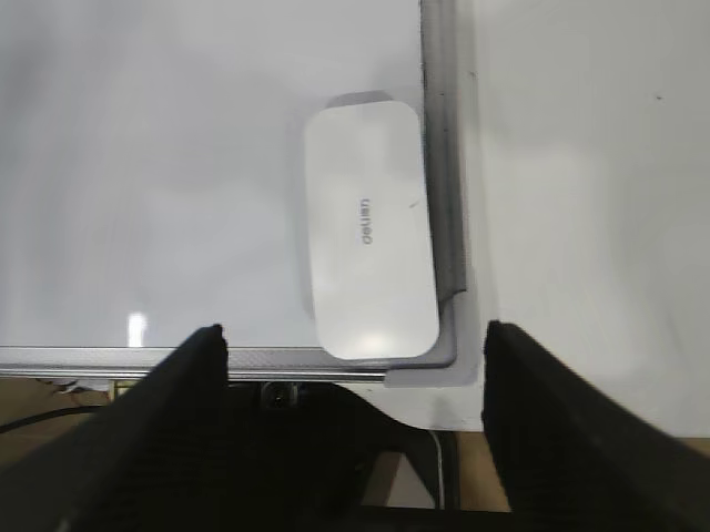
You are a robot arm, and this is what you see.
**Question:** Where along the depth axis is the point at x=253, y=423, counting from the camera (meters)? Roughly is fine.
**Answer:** About 0.33 m from the camera.

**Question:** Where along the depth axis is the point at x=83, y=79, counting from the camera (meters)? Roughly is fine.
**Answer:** About 0.36 m from the camera.

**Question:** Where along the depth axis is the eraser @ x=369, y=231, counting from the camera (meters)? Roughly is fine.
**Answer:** About 0.28 m from the camera.

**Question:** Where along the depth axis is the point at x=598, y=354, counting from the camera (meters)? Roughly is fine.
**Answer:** About 0.29 m from the camera.

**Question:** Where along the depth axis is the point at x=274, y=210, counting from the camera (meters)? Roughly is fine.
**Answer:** About 0.33 m from the camera.

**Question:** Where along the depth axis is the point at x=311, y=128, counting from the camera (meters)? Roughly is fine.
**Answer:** About 0.30 m from the camera.

